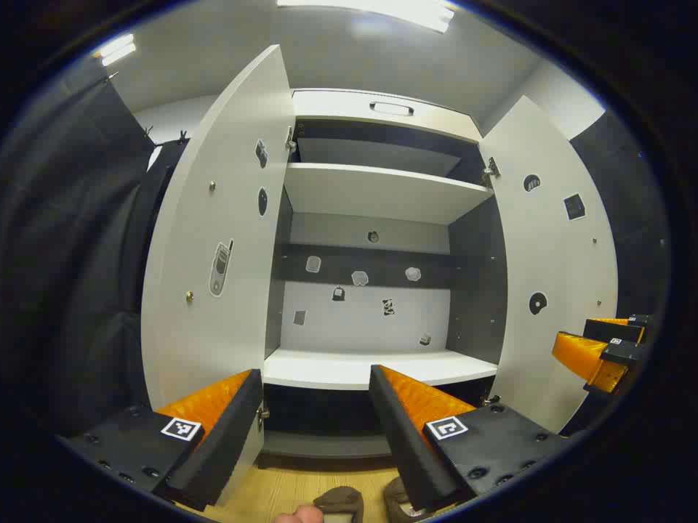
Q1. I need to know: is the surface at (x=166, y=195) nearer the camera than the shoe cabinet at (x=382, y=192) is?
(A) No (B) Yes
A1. B

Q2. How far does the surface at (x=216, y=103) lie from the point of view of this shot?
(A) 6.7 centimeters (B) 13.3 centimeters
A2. B

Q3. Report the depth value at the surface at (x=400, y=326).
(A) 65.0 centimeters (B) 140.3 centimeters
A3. A

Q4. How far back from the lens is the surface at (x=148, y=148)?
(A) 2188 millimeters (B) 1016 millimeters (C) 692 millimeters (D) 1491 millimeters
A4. C

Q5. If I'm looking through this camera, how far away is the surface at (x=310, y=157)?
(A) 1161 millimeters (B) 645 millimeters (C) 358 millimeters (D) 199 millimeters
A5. B

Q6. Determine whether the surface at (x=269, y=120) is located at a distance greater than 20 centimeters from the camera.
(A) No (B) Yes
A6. B

